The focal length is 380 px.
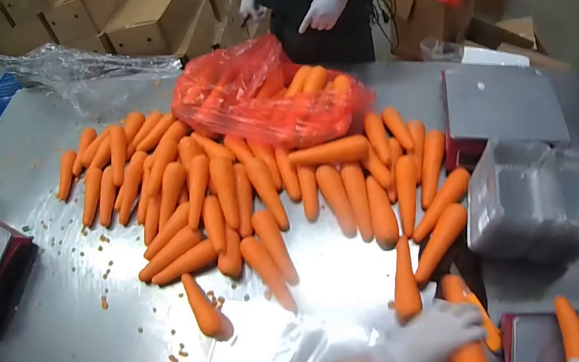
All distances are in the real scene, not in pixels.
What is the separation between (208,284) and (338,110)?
484 millimetres

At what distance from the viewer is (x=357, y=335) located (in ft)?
2.19

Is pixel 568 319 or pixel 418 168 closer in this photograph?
pixel 568 319

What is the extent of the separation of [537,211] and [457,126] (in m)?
0.28

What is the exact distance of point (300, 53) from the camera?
109.1 centimetres

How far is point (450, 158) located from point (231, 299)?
572 mm

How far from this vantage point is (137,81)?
3.971 feet

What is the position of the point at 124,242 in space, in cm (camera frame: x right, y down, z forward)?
(-42.8, 16.1, 91.7)

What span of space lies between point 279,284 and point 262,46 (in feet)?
1.97

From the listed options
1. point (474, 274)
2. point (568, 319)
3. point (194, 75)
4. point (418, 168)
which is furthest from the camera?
point (194, 75)

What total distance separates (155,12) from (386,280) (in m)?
1.12

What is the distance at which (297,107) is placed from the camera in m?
0.92

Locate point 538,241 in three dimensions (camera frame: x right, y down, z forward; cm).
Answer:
(43.9, 11.8, 57.6)

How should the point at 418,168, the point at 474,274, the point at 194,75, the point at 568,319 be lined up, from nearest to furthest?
the point at 568,319
the point at 474,274
the point at 418,168
the point at 194,75

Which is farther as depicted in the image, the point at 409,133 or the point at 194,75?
the point at 194,75

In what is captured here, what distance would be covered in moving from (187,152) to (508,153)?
72.4 cm

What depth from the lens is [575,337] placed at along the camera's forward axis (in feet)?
1.42

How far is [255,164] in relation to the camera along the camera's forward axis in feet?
2.93

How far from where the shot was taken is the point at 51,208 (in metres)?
1.03

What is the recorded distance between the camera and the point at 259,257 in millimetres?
798

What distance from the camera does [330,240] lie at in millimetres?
815

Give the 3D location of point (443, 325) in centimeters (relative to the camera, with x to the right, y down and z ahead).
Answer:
(19.0, 18.9, 43.7)
